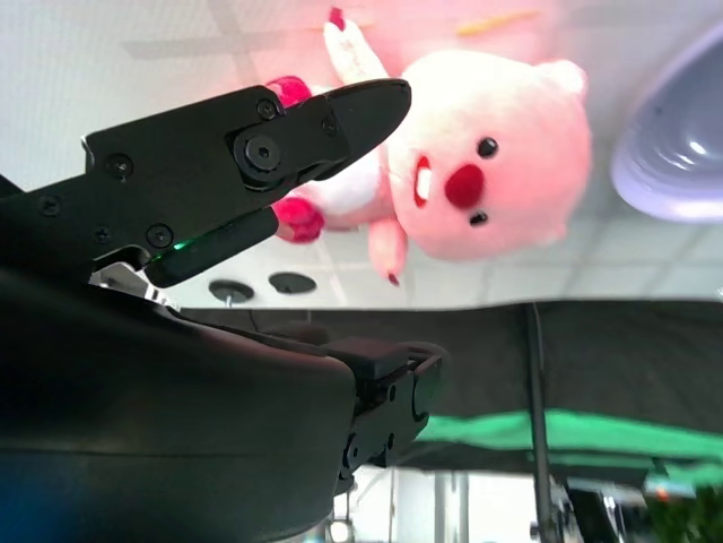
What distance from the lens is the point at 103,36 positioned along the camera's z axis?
0.244 meters

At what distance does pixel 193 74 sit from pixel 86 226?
0.239 meters

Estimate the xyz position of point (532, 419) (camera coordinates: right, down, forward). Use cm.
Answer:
(25.4, 21.8, 67.2)

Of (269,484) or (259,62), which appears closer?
(269,484)

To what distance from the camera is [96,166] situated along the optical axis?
0.065m

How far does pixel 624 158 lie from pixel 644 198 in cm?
4.4

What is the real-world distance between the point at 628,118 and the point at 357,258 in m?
0.255

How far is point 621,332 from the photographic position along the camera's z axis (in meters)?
0.750

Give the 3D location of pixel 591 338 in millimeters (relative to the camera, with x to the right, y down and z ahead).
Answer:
(377, 107, 738)

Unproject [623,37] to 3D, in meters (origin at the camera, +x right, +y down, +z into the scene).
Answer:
(0.140, -0.128, 0.239)

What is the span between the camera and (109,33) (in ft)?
0.794

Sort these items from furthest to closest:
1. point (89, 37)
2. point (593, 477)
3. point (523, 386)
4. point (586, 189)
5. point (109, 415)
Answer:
point (593, 477) > point (523, 386) > point (586, 189) > point (89, 37) > point (109, 415)

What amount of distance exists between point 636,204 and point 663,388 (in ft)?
1.809

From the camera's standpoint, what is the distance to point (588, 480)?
1.071 meters

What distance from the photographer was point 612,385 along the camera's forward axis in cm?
70.8

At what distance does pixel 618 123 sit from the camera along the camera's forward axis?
0.290 metres

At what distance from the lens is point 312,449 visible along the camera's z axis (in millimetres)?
81

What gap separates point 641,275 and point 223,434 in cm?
49.7

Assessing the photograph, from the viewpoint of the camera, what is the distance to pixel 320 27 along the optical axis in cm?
23.9

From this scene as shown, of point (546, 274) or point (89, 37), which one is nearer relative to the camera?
point (89, 37)

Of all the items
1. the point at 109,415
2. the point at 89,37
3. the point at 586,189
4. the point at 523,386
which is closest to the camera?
the point at 109,415

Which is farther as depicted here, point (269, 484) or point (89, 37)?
point (89, 37)

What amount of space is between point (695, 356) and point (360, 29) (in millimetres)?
802
